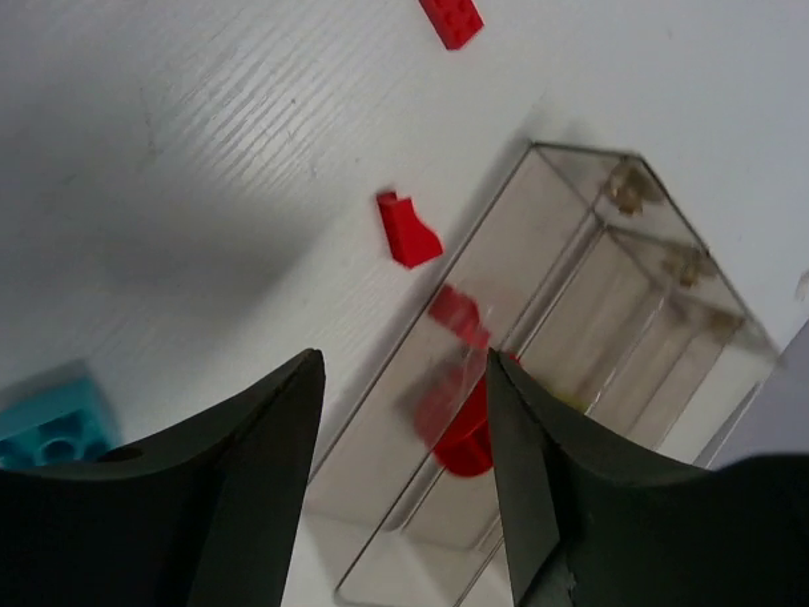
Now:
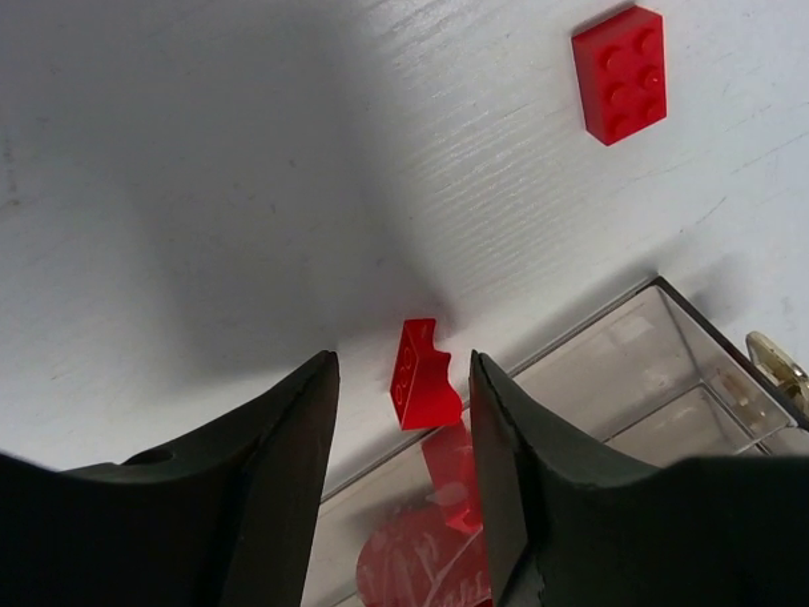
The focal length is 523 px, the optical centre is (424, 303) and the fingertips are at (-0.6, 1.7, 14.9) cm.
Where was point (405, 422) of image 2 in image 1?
[407, 264]
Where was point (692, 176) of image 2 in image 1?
[521, 66]
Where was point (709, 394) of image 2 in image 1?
[619, 237]
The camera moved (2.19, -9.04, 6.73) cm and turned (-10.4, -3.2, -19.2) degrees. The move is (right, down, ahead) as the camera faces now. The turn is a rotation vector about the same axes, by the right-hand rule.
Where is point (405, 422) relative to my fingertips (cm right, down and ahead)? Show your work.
Match in image 1: (407, 264)
Lens distortion: small
Without the rotation = (407, 264) rotated by (10.4, 3.2, 19.2) degrees = (466, 169)
Parallax in y = 169 - 422 = -253 px
Pixels from centre = 169 - 303 = -134 px
Depth = (focal length * move down - pixels from centre * move ahead) / parallax = (523 * (-9.04) - (-134) * 6.73) / (-253) = (-4727.92 - (-901.82)) / (-253) = -3826.1 / (-253) = 15.1 cm
Right of the camera = (x - centre x) * depth / focal length = (405 - 424) * 15.1 / 523 = -0.5 cm
Down from the camera = (y - centre y) * depth / focal length = (422 - 303) * 15.1 / 523 = 3.4 cm
Offset = (right, down, depth) - fingertips = (-0.5, 3.4, 15.1) - (-0.6, 1.7, 14.9) = (0.1, 1.7, 0.2) cm
Between the fingers? maybe
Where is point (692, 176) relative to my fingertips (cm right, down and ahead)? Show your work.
Match in image 1: (521, 66)
Lens distortion: small
Without the rotation = (521, 66) rotated by (10.4, 3.2, 19.2) degrees = (661, -6)
Parallax in y = -6 - 176 = -182 px
Pixels from centre = -6 - 303 = -309 px
Depth = (focal length * move down - pixels from centre * move ahead) / parallax = (523 * (-9.04) - (-309) * 6.73) / (-182) = (-4727.92 - (-2079.57)) / (-182) = -2648.35 / (-182) = 14.6 cm
Right of the camera = (x - centre x) * depth / focal length = (692 - 424) * 14.6 / 523 = 7.5 cm
Down from the camera = (y - centre y) * depth / focal length = (176 - 303) * 14.6 / 523 = -3.5 cm
Offset = (right, down, depth) - fingertips = (7.5, -3.5, 14.6) - (-0.6, 1.7, 14.9) = (8.1, -5.2, -0.3) cm
Between the fingers? no
